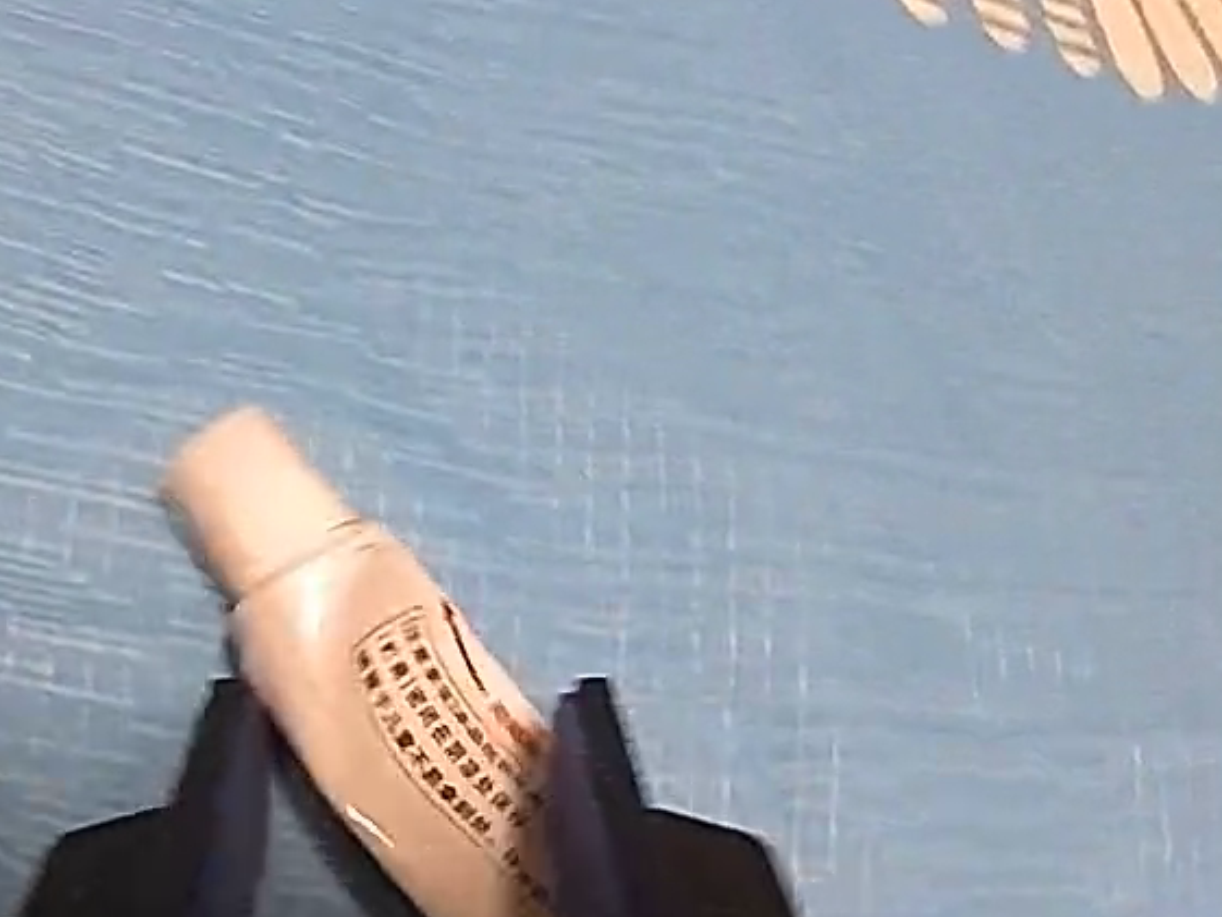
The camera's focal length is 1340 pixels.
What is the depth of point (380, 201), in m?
0.154
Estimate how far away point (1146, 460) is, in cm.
16.0
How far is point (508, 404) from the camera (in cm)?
14.6
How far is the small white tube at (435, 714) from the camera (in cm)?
12.2
